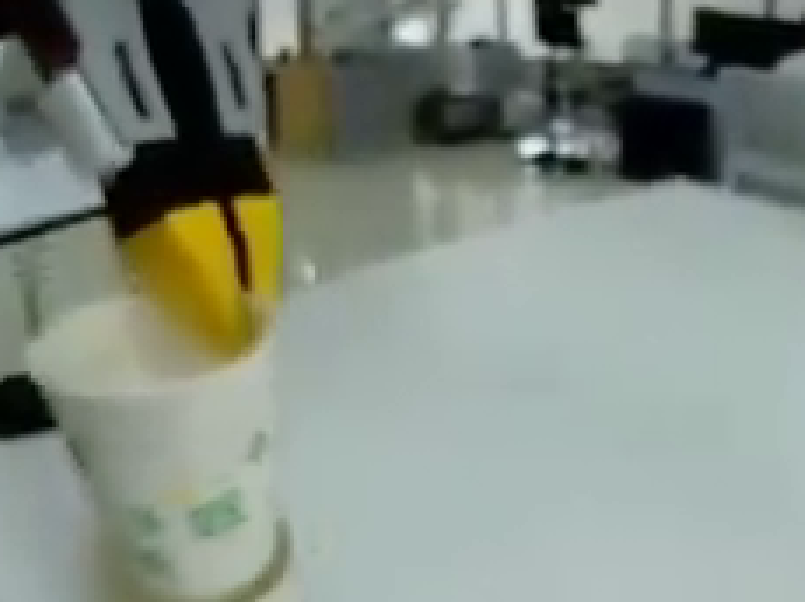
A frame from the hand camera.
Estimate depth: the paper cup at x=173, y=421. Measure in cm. 19.0 centimeters
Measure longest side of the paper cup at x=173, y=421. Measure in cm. 10.5 centimeters
